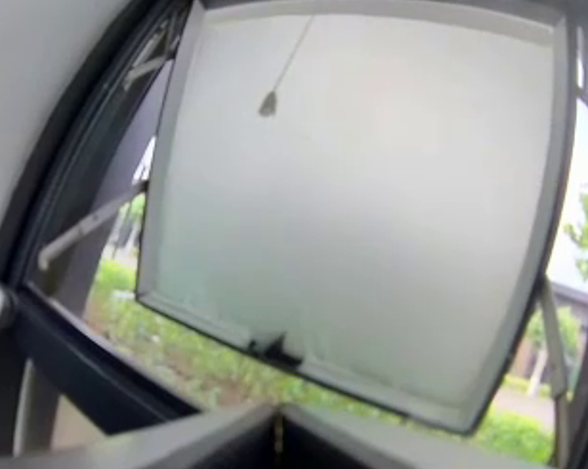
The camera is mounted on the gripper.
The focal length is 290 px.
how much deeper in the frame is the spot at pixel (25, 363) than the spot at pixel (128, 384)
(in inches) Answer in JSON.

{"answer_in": 5.9}

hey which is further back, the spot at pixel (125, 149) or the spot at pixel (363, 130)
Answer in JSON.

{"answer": "spot at pixel (125, 149)"}

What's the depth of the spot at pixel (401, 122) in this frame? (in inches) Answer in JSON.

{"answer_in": 19.3}

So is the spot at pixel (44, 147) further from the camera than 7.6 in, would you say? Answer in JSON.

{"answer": true}

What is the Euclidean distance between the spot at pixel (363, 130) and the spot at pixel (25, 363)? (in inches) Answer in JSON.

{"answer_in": 32.4}

